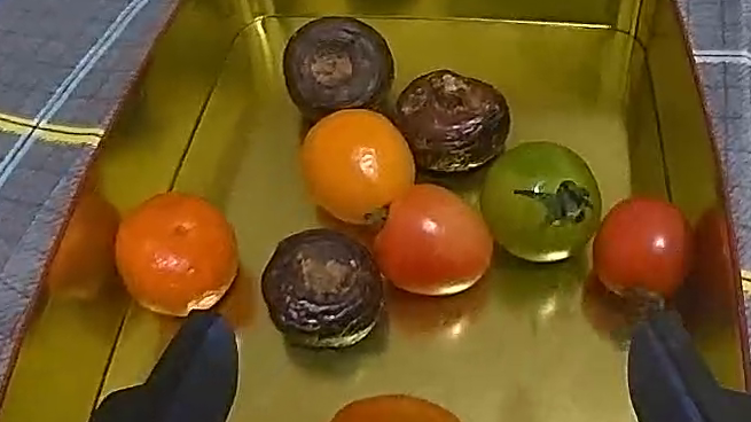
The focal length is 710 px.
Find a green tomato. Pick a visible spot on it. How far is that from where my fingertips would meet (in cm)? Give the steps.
Where the fingertips would meet: pixel (427, 320), depth ≈ 13.1 cm
Green tomato: pixel (538, 201), depth ≈ 19.4 cm
Forward = object depth - fingertip depth = 19.4 - 13.1 = 6.3 cm
Right of the fingertips ≈ 3.1 cm
Down from the fingertips ≈ -1.7 cm
Straight-line distance = √(forward² + right² + down²) = √(6.3² + 3.1² + (-1.7)²) = 7.2 cm
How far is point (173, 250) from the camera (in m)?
0.190
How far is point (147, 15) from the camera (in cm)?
31.6
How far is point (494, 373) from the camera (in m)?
0.194
